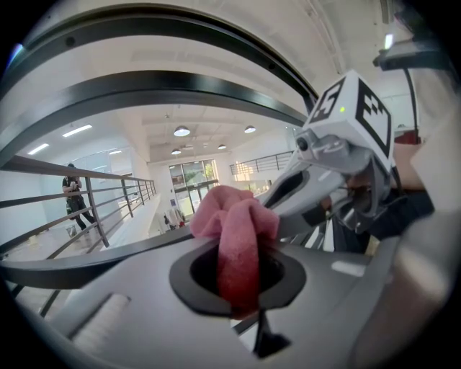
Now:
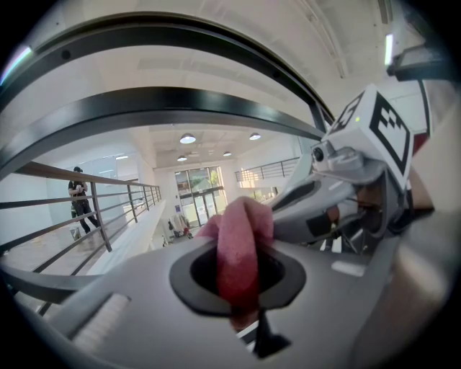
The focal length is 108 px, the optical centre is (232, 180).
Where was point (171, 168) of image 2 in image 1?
[165, 162]
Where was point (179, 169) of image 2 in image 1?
[173, 162]
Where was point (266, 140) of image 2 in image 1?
[260, 133]
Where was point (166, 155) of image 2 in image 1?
[159, 148]
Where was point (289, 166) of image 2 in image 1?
[283, 160]
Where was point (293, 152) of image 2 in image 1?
[288, 146]
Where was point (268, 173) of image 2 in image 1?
[262, 166]
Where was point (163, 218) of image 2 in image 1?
[159, 212]
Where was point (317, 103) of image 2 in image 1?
[311, 95]
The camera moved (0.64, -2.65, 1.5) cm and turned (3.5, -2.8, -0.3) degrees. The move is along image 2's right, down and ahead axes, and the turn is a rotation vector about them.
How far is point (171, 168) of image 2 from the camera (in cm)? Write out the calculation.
Match in image 1: (165, 162)
Lens distortion: too large to triangulate
Estimated depth: about 631.3 cm
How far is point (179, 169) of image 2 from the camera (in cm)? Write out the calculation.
Match in image 1: (173, 162)
Lens distortion: small
With the camera's turn undone = (173, 162) rotated by (-3.5, 2.8, 0.3) degrees = (180, 169)
Disparity in x = 180 - 179 = 1 px, too small to triangulate
Estimated depth: about 672.5 cm
